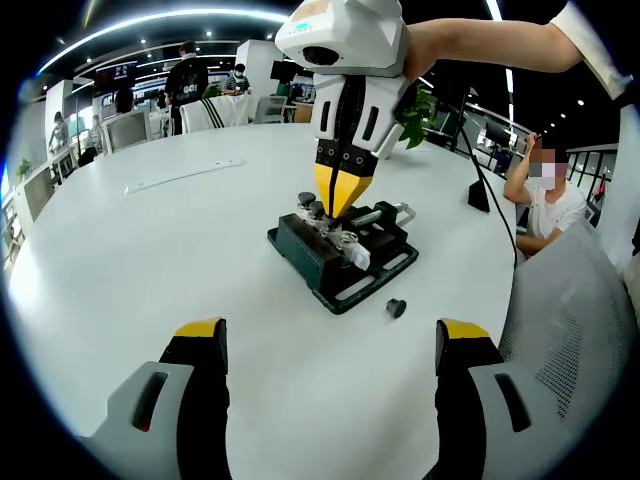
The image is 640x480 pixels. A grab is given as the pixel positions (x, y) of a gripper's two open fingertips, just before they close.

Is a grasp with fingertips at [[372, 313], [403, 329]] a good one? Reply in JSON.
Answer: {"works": false, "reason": "misses"}

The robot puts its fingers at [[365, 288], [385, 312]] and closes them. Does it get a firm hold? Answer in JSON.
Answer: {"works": false, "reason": "slips"}

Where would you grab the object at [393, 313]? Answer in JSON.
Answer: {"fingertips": [[378, 298], [412, 318]]}

